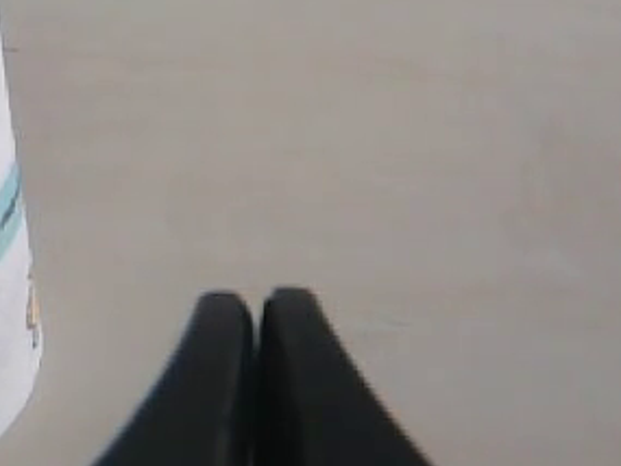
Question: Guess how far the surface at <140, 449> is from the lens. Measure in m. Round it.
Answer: Approx. 0.09 metres.

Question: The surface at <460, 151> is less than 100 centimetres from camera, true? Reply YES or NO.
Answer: YES.

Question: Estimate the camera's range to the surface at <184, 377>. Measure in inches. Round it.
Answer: Approx. 4 inches.

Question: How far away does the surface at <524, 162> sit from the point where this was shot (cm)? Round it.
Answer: Approx. 42 centimetres.

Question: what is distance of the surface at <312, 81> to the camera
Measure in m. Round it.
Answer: Approx. 0.46 metres.

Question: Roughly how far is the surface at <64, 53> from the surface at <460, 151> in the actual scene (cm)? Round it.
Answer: Approx. 18 centimetres.

